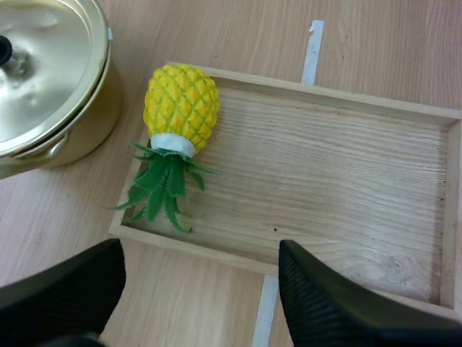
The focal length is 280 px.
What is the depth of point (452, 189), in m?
0.215
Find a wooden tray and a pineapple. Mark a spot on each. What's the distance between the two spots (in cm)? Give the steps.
Wooden tray: pixel (349, 175), depth ≈ 23.2 cm
Pineapple: pixel (182, 103), depth ≈ 19.7 cm
Difference across the image ≈ 14.2 cm
Depth difference = 23.2 − 19.7 = 3.5 cm
Straight-line distance = √(difference across the image² + depth difference²) = √(14.2² + 3.5²) = 14.6 cm
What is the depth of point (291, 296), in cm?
9.8
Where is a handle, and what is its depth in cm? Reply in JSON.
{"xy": [13, 165], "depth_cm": 18.2}
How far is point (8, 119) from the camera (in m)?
0.194
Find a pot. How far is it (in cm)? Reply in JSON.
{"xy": [61, 83], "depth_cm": 20.1}
